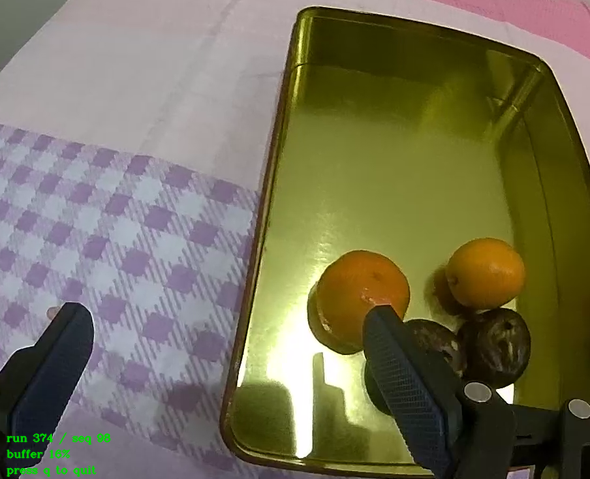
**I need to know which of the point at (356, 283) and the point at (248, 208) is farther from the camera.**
the point at (248, 208)

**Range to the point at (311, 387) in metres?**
about 0.173 metres

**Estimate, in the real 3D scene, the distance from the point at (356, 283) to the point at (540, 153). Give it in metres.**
about 0.170 metres

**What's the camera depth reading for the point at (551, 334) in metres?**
about 0.189 metres

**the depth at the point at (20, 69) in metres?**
about 0.241 metres

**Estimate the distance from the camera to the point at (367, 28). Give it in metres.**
about 0.220 metres

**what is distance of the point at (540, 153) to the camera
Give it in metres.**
about 0.226 metres

